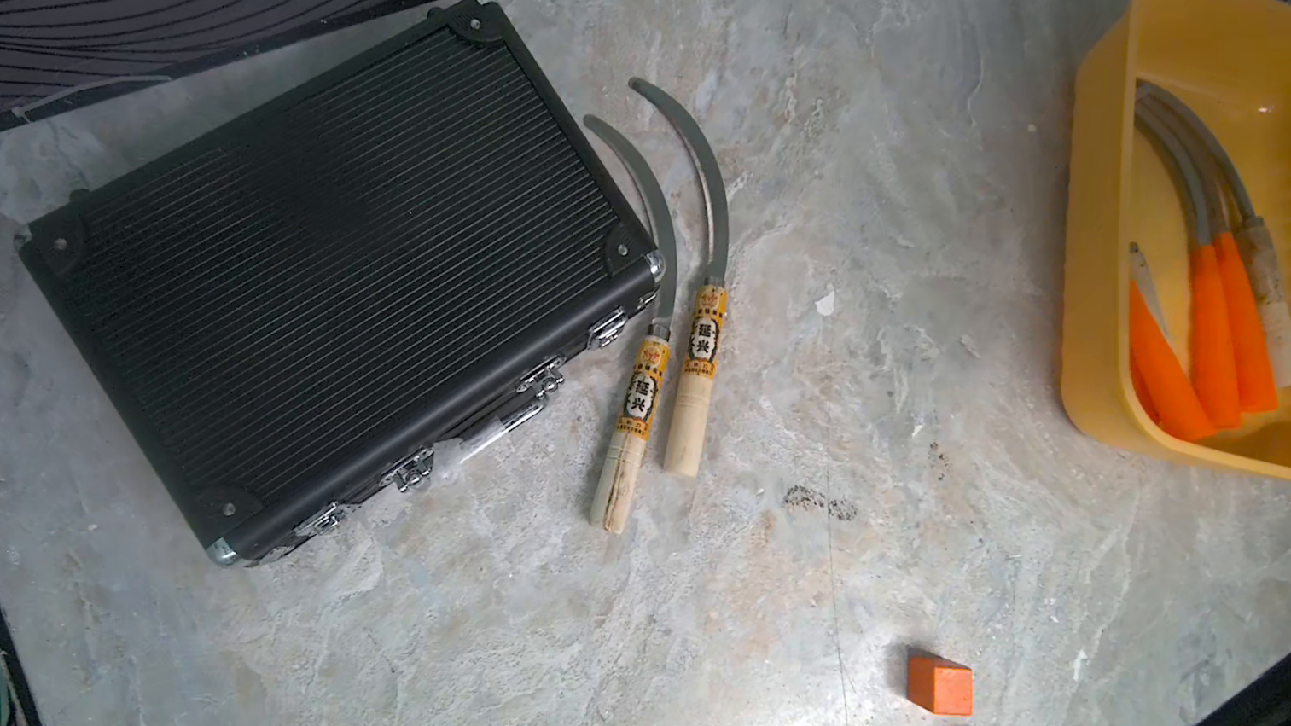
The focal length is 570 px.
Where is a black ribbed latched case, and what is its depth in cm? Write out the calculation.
Location: (327, 288)
Edges: (123, 415), (578, 128)
Size in pixels = √((578 - 123)² + (415 - 128)²) = 538 px
Real size ≈ 29.2 cm
Depth = focal length · real size / size in pixels = 570 · 29.2 / 538 = 30.9 cm
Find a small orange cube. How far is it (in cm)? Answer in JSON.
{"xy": [941, 682], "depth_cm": 38.7}
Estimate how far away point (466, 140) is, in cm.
34.8
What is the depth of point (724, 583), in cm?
40.0
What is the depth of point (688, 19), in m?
0.451
